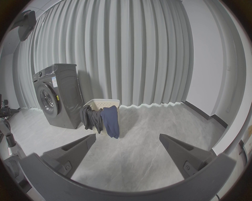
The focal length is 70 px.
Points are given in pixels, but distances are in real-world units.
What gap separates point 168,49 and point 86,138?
58.74 inches

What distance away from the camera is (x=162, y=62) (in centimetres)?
101.2

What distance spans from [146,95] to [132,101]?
11.61 inches

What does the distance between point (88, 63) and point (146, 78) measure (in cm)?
101.2

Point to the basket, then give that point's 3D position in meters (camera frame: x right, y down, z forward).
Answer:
(101, 103), at (-0.314, 0.035, 0.836)

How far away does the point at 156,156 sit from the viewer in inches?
18.98

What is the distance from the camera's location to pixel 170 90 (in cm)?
121.7

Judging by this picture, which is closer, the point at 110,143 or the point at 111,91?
the point at 110,143

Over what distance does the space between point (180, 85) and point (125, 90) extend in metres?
1.169

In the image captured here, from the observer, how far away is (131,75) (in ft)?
3.586

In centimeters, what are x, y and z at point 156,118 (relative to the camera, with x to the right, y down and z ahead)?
(46.8, 28.4, 97.7)

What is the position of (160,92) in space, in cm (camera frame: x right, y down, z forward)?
(66.3, -15.2, 123.4)

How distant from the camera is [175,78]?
1.142 metres

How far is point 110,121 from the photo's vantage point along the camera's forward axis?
549 mm

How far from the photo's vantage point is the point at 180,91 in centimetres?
125.7

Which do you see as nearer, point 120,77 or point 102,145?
point 102,145

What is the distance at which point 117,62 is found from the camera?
97.4 cm

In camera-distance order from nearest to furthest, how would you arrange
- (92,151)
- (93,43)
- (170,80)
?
(92,151), (93,43), (170,80)

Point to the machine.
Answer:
[56,94]
